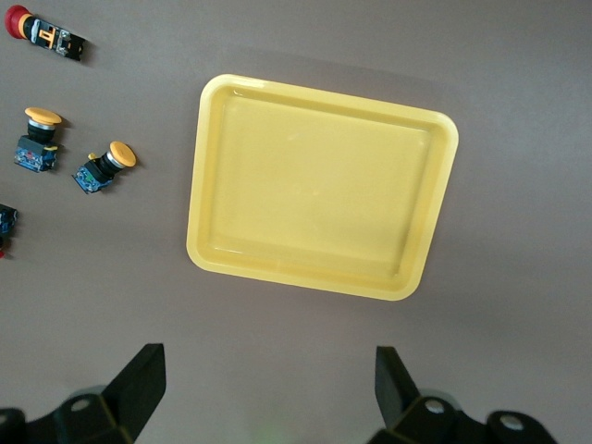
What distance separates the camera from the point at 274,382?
1.933ft

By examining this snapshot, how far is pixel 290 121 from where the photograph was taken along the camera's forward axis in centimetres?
48.1

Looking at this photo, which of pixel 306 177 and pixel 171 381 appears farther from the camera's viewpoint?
pixel 171 381

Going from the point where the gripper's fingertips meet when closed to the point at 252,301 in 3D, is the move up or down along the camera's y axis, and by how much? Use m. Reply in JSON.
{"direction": "down", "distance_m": 0.060}

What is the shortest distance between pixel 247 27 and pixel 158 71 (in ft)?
0.426

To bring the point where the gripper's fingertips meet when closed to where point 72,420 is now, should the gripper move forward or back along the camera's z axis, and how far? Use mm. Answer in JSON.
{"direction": "back", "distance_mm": 65}

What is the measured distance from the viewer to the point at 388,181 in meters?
0.499

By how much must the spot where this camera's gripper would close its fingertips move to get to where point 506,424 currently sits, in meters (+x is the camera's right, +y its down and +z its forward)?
(0.067, -0.006, -0.069)

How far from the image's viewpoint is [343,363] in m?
0.577

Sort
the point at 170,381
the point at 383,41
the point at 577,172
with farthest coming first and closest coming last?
1. the point at 170,381
2. the point at 577,172
3. the point at 383,41

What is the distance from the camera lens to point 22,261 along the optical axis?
54.2 centimetres

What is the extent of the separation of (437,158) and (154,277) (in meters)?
0.445

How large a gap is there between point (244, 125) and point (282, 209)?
12.7cm

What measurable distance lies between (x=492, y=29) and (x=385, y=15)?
13.7 cm

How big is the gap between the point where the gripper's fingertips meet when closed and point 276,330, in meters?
0.416

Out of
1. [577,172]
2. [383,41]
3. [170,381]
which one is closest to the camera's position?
[383,41]

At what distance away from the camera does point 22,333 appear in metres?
0.575

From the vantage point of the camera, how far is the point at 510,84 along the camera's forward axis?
462 mm

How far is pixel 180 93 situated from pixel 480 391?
652 millimetres

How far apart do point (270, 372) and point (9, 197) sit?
47.4 centimetres

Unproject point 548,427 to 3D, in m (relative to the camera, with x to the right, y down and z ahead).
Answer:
(0.423, 0.346, 0.601)

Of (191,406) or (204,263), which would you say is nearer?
(204,263)

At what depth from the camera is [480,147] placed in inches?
19.05

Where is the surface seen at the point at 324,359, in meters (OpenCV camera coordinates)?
(0.042, 0.219, 0.576)

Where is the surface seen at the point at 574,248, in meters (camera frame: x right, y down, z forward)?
(0.405, 0.037, 0.519)

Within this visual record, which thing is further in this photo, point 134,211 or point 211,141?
point 134,211

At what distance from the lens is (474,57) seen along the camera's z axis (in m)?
0.455
